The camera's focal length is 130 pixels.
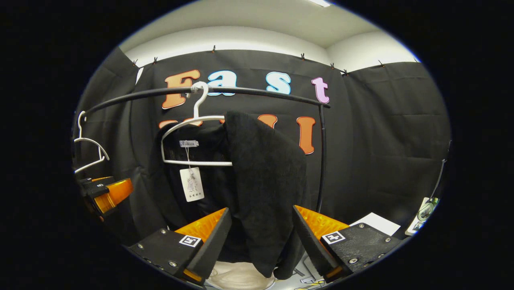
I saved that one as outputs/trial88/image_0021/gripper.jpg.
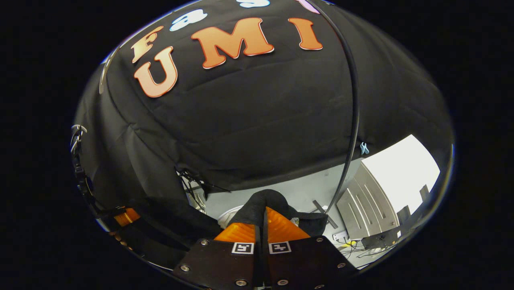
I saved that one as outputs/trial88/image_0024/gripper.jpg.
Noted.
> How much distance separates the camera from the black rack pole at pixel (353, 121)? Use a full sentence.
Looking through the camera, the black rack pole at pixel (353, 121) is about 275 millimetres away.
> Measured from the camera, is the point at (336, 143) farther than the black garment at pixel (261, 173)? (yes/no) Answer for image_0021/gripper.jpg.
Yes
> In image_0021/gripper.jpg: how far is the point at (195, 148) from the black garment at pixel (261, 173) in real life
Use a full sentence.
As the crow flies, the black garment at pixel (261, 173) to the point at (195, 148) is 165 millimetres.
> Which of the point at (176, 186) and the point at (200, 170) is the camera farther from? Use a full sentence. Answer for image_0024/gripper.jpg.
Of the pair the point at (176, 186) and the point at (200, 170), the one farther out is the point at (200, 170).
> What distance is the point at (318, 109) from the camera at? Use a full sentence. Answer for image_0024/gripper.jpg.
Relative to the camera, the point at (318, 109) sits at a depth of 749 millimetres.
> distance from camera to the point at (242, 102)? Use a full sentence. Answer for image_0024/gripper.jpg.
The camera sees the point at (242, 102) at a depth of 673 millimetres.
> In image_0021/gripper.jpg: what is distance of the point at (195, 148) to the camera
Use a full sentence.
The camera sees the point at (195, 148) at a depth of 263 millimetres.
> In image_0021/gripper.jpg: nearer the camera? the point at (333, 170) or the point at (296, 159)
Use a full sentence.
Out of the point at (333, 170) and the point at (296, 159), closest to the camera is the point at (296, 159).
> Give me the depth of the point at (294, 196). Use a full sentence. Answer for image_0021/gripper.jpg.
The distance between the lens and the point at (294, 196) is 187 millimetres.
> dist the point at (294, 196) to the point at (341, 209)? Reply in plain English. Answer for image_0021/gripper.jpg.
Straight-line distance, the point at (294, 196) to the point at (341, 209): 1449 millimetres.
